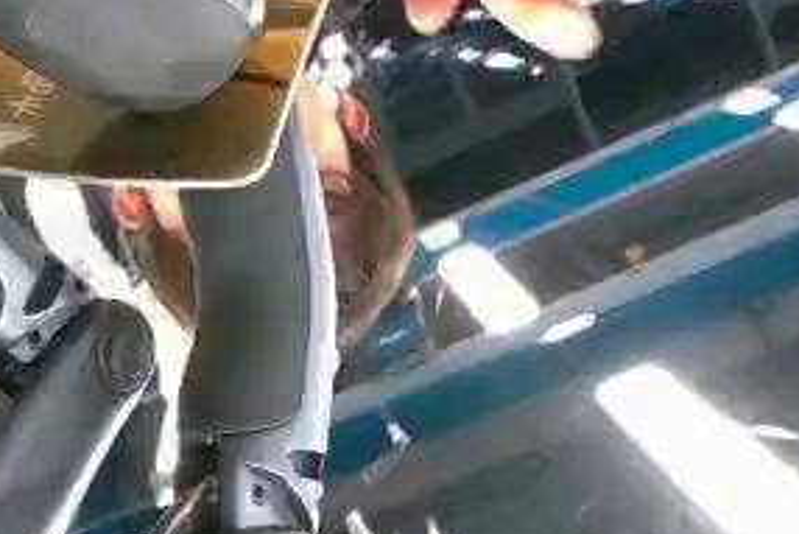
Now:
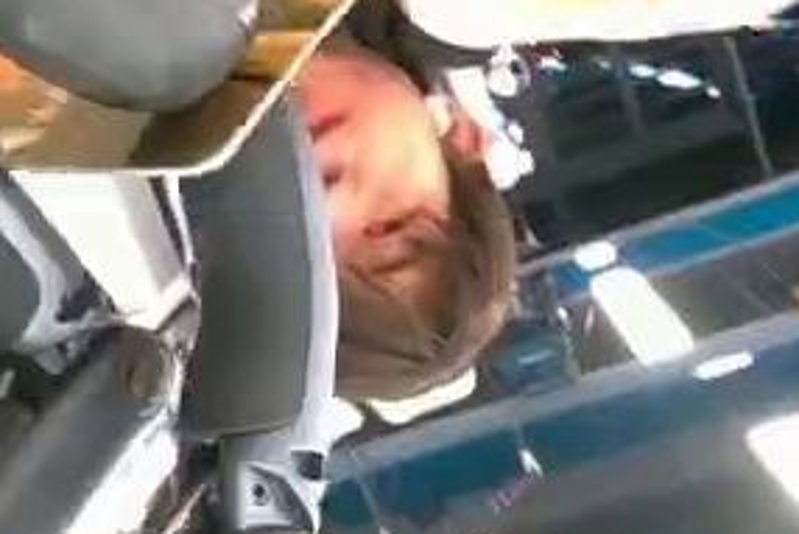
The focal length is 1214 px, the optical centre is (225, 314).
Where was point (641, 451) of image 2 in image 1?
[499, 416]
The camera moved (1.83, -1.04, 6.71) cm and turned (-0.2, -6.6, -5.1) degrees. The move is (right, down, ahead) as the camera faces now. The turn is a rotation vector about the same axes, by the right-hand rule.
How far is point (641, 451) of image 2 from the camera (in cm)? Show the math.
Match in image 1: (499, 416)
Lens distortion: small
Without the rotation = (499, 416) rotated by (0.2, 6.6, 5.1) degrees = (640, 446)
Disparity in y = 446 - 451 = -5 px, too small to triangulate
Depth: about 385.6 cm
